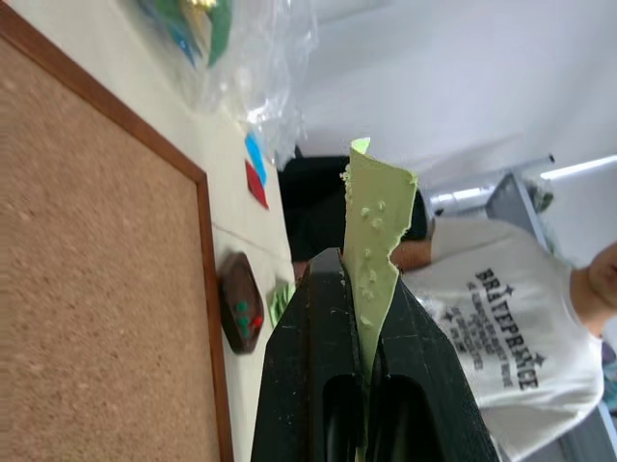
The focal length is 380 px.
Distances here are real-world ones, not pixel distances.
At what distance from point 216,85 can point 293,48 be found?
0.101 m

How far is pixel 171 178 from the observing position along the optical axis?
294 millimetres

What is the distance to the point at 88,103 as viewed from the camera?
8.49 inches

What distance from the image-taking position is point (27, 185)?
0.167 m

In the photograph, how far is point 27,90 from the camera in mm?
178

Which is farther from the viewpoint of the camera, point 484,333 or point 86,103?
point 484,333

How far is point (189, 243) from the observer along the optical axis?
11.95 inches

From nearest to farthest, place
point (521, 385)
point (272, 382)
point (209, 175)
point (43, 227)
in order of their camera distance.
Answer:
point (272, 382)
point (43, 227)
point (209, 175)
point (521, 385)

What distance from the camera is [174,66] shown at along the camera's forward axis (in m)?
0.331

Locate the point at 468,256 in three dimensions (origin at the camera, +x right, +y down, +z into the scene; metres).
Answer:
(0.365, 0.054, 0.872)

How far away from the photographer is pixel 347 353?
6.2cm

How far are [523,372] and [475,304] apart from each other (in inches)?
6.49

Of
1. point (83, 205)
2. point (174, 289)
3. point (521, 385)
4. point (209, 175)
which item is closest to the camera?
point (83, 205)

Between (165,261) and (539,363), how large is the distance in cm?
82.7

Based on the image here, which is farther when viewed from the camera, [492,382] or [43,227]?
[492,382]

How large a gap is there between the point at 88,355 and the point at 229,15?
1.022 feet

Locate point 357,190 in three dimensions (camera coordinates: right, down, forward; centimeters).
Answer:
(0.9, -0.8, 7.4)

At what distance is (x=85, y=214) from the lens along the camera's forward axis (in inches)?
7.74

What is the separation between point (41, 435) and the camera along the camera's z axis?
0.150 m

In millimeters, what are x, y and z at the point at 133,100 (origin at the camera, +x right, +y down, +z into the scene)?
(-125, -95, 270)

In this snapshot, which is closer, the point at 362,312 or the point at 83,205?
the point at 362,312

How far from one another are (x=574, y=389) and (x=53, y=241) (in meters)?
0.965

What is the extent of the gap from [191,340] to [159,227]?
8.4 centimetres
